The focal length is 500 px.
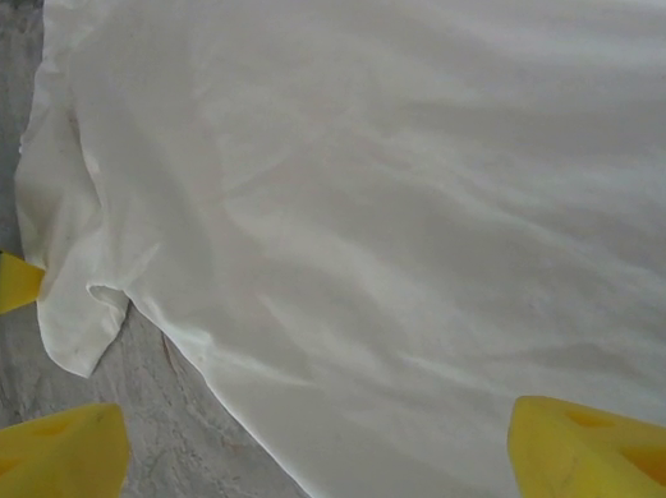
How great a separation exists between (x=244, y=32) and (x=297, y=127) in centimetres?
7.4

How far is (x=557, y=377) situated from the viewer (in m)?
0.15

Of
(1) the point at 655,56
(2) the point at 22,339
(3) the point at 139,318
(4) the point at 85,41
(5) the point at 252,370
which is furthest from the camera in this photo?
(4) the point at 85,41

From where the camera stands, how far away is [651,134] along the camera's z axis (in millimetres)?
151

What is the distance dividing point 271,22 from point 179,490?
231 mm

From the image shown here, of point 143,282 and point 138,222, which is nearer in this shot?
point 143,282

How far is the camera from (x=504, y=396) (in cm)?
15.9

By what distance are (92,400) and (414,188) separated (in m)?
0.21

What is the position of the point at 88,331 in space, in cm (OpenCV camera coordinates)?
(-14.3, 4.8, 28.7)

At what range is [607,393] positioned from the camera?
0.475 feet

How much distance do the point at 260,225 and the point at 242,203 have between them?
0.68 inches

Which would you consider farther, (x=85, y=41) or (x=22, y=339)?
(x=85, y=41)

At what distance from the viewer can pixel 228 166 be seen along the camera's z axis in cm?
24.8

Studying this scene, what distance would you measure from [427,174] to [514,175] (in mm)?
32

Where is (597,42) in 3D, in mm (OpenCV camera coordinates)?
(86, -68, 164)

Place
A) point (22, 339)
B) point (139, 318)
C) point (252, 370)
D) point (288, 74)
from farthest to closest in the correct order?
point (22, 339) → point (139, 318) → point (288, 74) → point (252, 370)

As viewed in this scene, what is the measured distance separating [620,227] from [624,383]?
1.77 inches

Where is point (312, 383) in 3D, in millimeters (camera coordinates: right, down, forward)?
(-8, 53, 197)

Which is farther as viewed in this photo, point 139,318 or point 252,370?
point 139,318

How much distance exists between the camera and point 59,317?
29.3 cm

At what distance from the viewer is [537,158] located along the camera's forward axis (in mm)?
167

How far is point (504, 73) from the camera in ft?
0.59

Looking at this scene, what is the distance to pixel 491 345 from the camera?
0.16m
